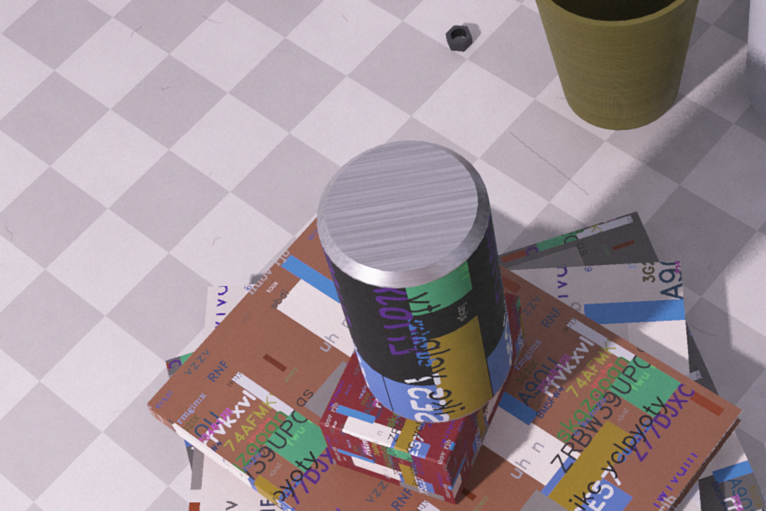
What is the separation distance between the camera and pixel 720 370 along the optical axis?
81.3 centimetres

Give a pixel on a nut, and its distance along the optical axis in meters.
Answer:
(458, 33), 0.940 meters

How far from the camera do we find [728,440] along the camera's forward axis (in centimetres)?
78.0

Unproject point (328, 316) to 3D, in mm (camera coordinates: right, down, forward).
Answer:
(-26, 29, 815)

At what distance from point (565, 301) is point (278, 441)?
152mm

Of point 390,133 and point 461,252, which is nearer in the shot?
point 461,252

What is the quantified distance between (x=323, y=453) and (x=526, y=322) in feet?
0.37

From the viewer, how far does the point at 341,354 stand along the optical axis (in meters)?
0.80

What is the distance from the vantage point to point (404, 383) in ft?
2.29

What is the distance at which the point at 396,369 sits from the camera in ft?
2.26

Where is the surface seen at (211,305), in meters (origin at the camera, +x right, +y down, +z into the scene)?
(-0.084, 0.025, 0.841)

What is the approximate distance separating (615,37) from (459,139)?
0.411 feet

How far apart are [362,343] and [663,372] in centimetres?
16.2

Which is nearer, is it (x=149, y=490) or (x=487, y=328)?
(x=487, y=328)

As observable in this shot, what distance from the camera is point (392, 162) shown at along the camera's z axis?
65.4 centimetres

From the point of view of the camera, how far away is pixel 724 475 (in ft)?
2.53

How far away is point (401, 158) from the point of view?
0.66 metres
